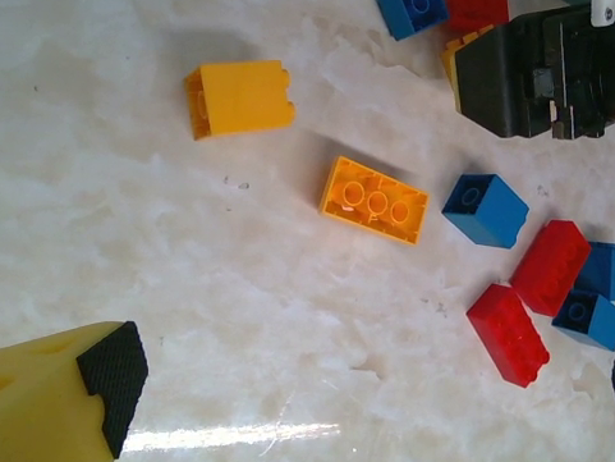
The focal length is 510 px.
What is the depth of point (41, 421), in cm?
6.7
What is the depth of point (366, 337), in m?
0.29
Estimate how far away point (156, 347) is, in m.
0.23
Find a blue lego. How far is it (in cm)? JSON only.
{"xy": [413, 5], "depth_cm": 29.5}
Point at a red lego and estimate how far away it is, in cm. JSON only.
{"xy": [499, 316], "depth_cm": 32.8}
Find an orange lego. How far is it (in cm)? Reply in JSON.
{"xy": [365, 197], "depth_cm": 27.3}
